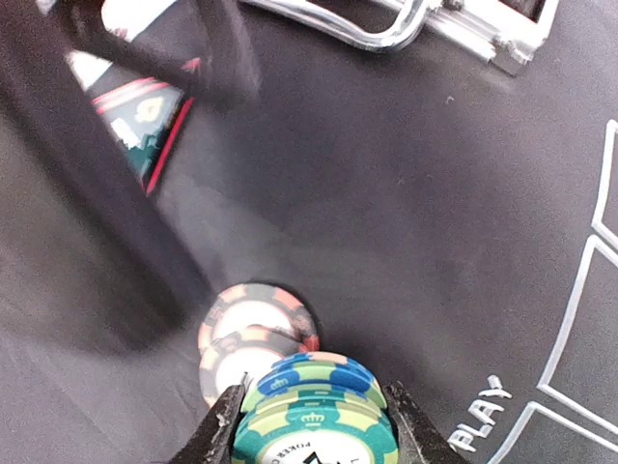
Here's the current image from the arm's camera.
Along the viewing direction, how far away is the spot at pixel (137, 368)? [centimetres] 10.3 cm
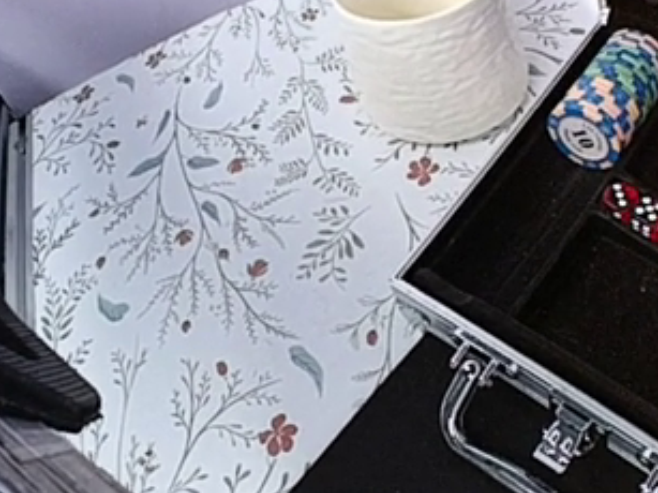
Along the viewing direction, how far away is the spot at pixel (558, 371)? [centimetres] 27.5 cm
